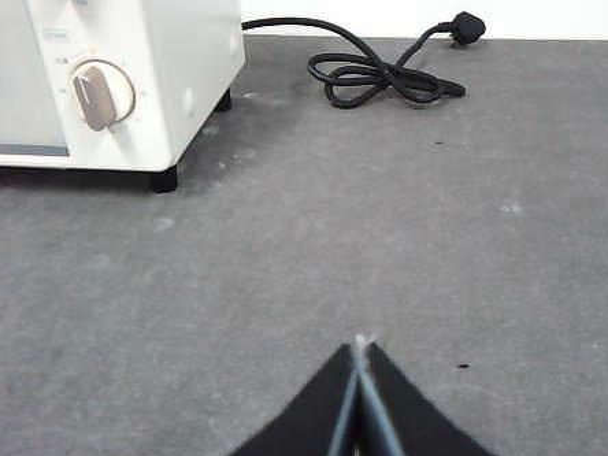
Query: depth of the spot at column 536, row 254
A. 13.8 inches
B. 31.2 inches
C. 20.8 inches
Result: A
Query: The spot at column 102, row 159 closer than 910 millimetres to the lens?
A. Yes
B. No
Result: A
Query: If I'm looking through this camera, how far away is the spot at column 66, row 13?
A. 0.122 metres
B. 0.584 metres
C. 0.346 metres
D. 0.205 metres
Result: C
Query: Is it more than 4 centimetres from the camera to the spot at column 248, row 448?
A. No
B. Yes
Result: B
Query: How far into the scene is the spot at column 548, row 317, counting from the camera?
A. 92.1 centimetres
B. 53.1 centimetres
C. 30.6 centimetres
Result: C
